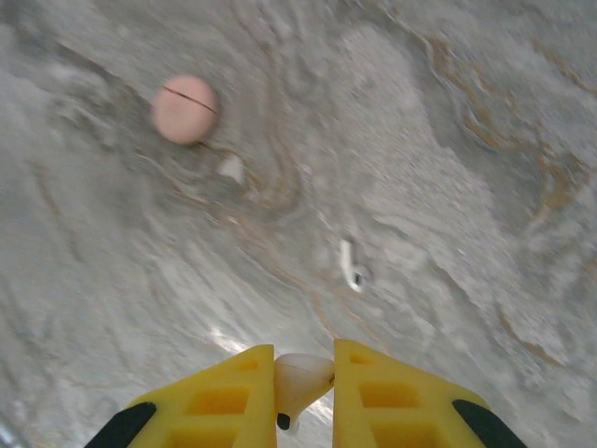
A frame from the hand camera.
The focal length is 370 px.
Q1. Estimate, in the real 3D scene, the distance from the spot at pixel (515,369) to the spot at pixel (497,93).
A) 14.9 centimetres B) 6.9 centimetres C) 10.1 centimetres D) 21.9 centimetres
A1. A) 14.9 centimetres

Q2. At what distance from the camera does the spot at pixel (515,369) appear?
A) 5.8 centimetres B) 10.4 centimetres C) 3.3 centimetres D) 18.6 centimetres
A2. D) 18.6 centimetres

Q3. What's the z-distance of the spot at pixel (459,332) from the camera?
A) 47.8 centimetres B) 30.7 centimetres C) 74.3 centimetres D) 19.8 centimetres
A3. D) 19.8 centimetres

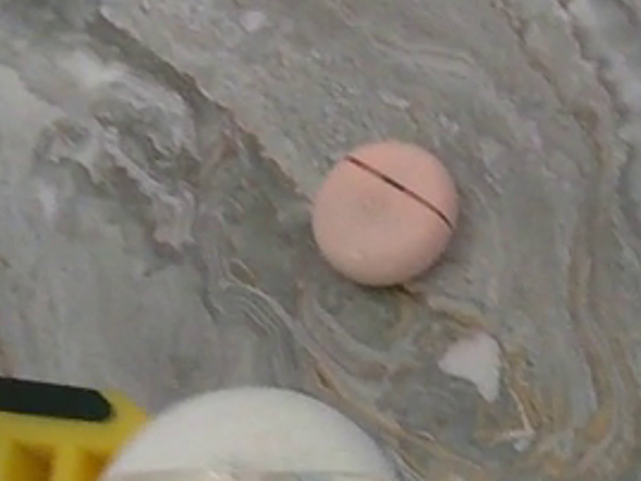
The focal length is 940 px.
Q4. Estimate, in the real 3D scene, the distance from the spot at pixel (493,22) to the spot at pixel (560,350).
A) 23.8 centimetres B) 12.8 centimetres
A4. B) 12.8 centimetres

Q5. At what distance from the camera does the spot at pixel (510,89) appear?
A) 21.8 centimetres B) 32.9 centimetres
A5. B) 32.9 centimetres

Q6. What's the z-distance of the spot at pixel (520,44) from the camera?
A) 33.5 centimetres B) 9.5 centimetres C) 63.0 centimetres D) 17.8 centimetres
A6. A) 33.5 centimetres

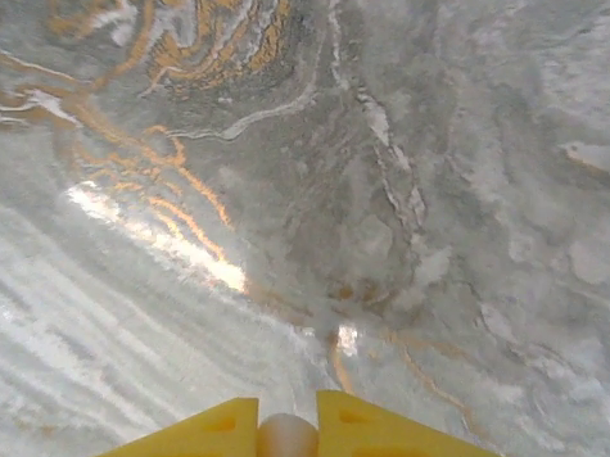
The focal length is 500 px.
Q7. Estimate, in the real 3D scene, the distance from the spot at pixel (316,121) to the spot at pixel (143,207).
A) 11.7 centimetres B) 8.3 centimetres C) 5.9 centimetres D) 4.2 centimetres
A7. D) 4.2 centimetres

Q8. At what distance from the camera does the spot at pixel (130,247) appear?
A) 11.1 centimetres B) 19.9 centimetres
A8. A) 11.1 centimetres

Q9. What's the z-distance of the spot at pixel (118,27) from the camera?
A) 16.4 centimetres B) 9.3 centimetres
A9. B) 9.3 centimetres

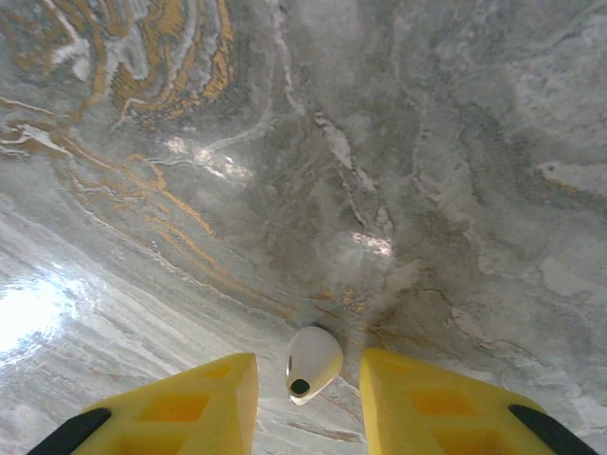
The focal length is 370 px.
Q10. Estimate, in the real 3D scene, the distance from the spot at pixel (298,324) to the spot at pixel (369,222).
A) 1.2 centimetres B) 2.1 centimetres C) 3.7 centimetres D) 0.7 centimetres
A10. C) 3.7 centimetres

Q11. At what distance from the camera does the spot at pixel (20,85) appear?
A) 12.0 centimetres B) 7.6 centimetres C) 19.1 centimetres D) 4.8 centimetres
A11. B) 7.6 centimetres

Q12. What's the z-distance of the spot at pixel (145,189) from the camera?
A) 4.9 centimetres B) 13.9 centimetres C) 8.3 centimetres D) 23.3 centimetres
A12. C) 8.3 centimetres

